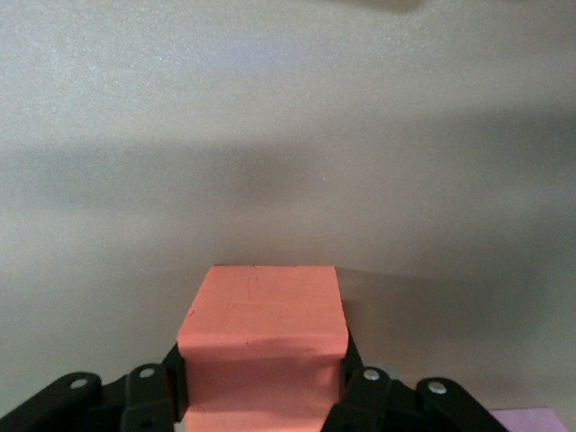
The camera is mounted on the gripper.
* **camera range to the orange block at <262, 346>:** 12.0cm.
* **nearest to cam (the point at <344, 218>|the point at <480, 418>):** The point at <480, 418>.
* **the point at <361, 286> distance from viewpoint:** 17.7cm.
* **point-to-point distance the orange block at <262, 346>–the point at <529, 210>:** 13.6cm.
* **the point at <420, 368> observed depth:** 19.2cm.
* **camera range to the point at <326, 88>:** 14.7cm.
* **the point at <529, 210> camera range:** 16.1cm.
